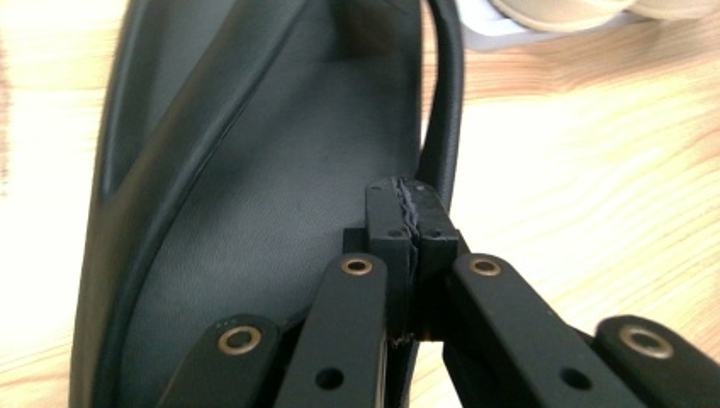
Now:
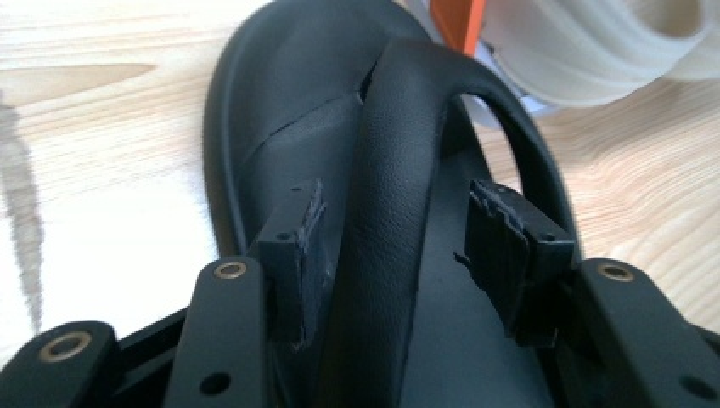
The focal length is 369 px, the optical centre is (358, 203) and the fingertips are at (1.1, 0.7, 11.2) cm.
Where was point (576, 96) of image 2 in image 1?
[554, 16]
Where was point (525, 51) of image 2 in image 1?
out of view
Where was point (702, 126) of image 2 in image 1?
[677, 72]
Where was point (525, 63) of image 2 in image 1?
out of view
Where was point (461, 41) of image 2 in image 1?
out of view
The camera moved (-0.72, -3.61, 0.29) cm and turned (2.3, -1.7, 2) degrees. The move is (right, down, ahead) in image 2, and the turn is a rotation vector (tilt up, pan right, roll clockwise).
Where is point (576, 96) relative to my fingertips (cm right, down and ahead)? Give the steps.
In image 1: (554, 16)
Lens distortion: small
With the camera's turn undone = (554, 16) rotated by (-2.3, 1.7, -2) degrees = (558, 25)
Parallax in y = 25 - 96 = -71 px
Pixels from centre = 25 - 203 = -178 px
Depth = (focal length * move down - pixels from centre * move ahead) / parallax = (369 * (-3.61) - (-178) * 0.29) / (-71) = (-1332.09 - (-51.62)) / (-71) = -1280.47 / (-71) = 18.0 cm
Right of the camera ≈ 10.8 cm
Down from the camera ≈ -5.3 cm
From the fingertips = (right, down, depth) - fingertips = (10.8, -5.3, 18.0) - (1.1, 0.7, 11.2) = (9.7, -6.0, 6.8) cm
Between the fingers? no
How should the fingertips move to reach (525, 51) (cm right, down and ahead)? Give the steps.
In image 1: out of view, so can't triangulate
Depth ≈ 17.5 cm
Right of the camera = (x - centre x) * depth / focal length = (525 - 358) * 17.5 / 369 = 7.9 cm
Down from the camera = (y - centre y) * depth / focal length = (51 - 203) * 17.5 / 369 = -7.2 cm
From the fingertips = (right, down, depth) - fingertips = (7.9, -7.2, 17.5) - (1.1, 0.7, 11.2) = (6.8, -7.9, 6.3) cm
Between the fingers? no
